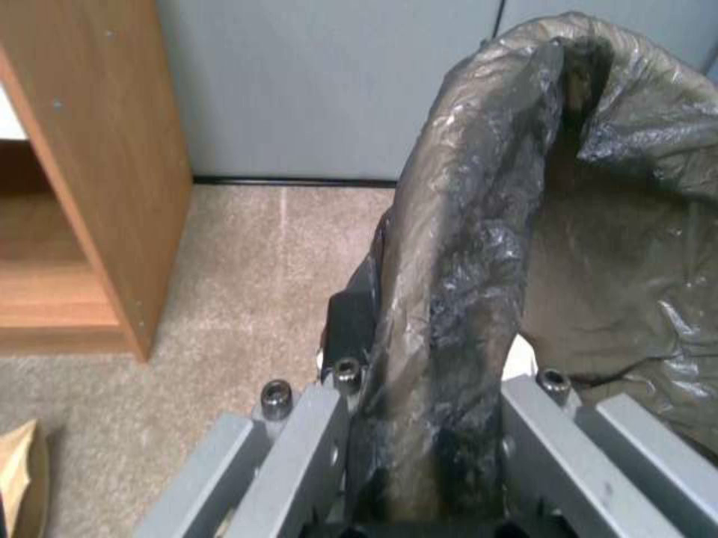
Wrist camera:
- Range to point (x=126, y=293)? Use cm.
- approximately 49.9 centimeters
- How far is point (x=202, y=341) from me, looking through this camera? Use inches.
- approximately 23.0 inches
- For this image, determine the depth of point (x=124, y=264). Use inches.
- approximately 19.3 inches
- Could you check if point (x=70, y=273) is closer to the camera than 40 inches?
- yes
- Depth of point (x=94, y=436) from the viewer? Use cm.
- approximately 49.4 centimeters
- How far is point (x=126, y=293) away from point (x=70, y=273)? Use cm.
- approximately 12.1 centimeters
